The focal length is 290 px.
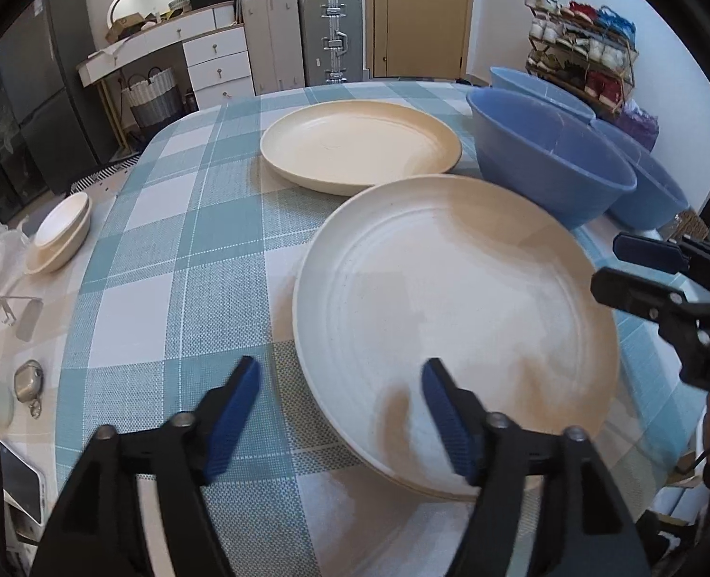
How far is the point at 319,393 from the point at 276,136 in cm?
30.6

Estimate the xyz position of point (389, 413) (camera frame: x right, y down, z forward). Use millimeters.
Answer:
(19, 68, 149)

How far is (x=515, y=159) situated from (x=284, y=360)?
228mm

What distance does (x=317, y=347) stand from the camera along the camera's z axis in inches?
6.16

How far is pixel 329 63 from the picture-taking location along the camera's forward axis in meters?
1.541

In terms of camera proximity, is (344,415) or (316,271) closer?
(344,415)

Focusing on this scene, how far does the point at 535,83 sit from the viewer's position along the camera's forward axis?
1.189ft

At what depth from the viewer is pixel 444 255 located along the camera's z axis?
0.689 feet

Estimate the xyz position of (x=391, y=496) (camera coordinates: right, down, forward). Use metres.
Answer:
(0.022, 0.115, 0.130)

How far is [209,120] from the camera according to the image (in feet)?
1.377

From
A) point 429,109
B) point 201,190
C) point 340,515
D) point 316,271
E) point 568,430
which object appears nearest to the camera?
point 568,430

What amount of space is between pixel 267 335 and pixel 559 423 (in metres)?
0.201

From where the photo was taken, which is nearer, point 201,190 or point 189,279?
point 189,279

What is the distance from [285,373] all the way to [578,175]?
0.247 metres

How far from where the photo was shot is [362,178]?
28.6 cm

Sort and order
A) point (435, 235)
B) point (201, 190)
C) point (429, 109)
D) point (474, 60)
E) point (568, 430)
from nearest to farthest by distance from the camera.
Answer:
point (568, 430)
point (435, 235)
point (201, 190)
point (429, 109)
point (474, 60)

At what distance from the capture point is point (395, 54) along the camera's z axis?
6.772 feet

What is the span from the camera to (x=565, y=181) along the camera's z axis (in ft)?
0.543

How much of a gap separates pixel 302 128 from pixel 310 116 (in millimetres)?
28

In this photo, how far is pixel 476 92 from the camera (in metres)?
0.231

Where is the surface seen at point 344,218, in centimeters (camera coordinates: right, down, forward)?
(-0.7, -4.7, 19.2)

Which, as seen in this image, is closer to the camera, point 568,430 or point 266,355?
point 568,430

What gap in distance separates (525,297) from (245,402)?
0.649ft
